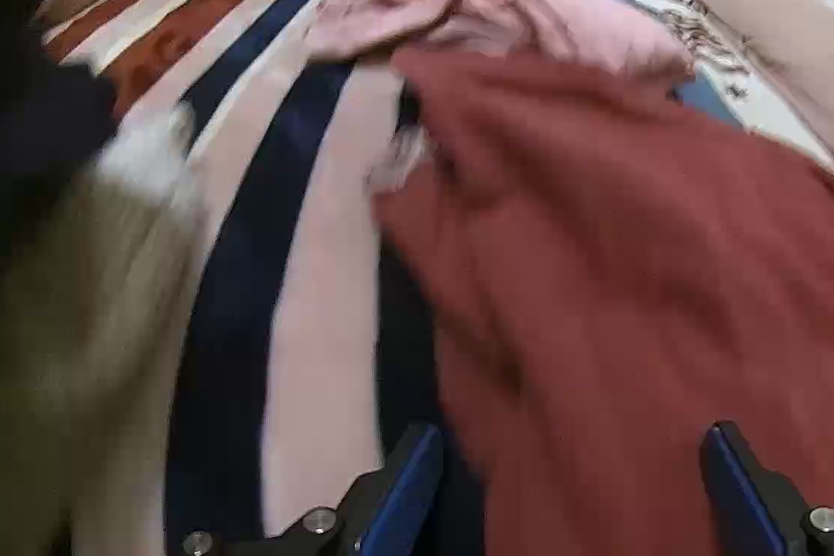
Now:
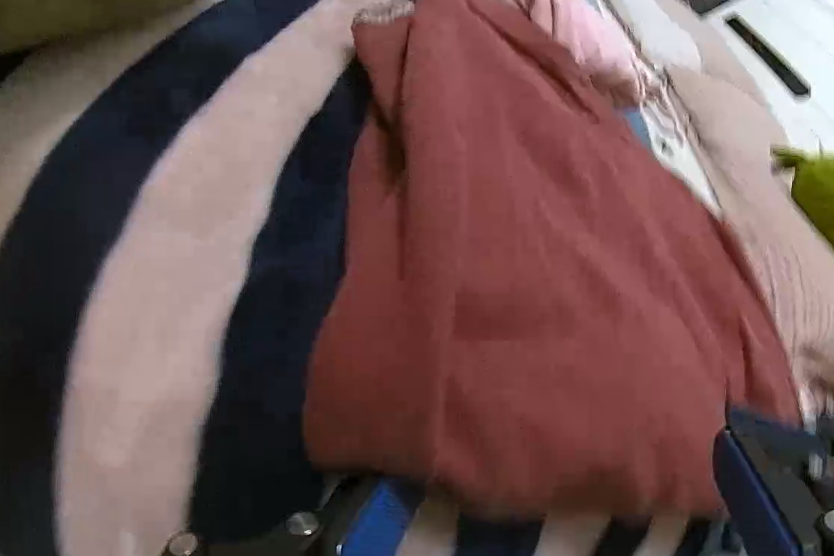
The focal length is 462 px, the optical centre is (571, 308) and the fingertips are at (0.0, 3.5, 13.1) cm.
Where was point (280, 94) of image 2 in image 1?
[331, 348]
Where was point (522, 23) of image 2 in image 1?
[536, 64]
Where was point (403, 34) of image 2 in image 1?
[431, 188]
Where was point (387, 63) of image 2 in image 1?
[428, 237]
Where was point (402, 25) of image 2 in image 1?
[424, 177]
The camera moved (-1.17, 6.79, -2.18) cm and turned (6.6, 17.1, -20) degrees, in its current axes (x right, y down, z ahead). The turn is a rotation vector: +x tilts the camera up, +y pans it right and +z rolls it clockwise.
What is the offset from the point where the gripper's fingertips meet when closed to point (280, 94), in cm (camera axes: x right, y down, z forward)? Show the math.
Match in image 1: (331, 348)
Lens distortion: too large to triangulate
Depth ≈ 12.5 cm
Right of the camera ≈ -10.2 cm
Down from the camera ≈ -7.5 cm
From the fingertips = (right, down, depth) - fingertips = (-10.2, -7.5, 12.5) - (0.0, 3.5, 13.1) = (-10.2, -11.0, -0.6) cm
Between the fingers? no
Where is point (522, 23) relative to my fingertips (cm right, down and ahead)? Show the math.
Match in image 1: (536, 64)
Lens distortion: too large to triangulate
Depth ≈ 23.6 cm
Right of the camera ≈ -2.9 cm
Down from the camera ≈ -17.0 cm
From the fingertips = (right, down, depth) - fingertips = (-2.9, -17.0, 23.6) - (0.0, 3.5, 13.1) = (-2.9, -20.5, 10.5) cm
Between the fingers? no
